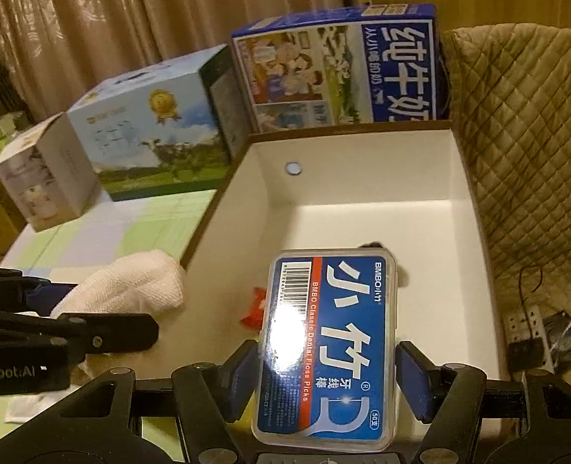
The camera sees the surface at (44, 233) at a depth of 0.67 m.
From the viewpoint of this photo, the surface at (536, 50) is 0.42 m away.
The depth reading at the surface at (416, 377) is 0.10 m.
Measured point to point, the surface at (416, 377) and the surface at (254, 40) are 0.50 m apart.
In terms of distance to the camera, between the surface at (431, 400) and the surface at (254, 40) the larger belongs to the surface at (254, 40).
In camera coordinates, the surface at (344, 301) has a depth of 0.13 m.
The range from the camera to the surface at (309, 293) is 0.14 m.
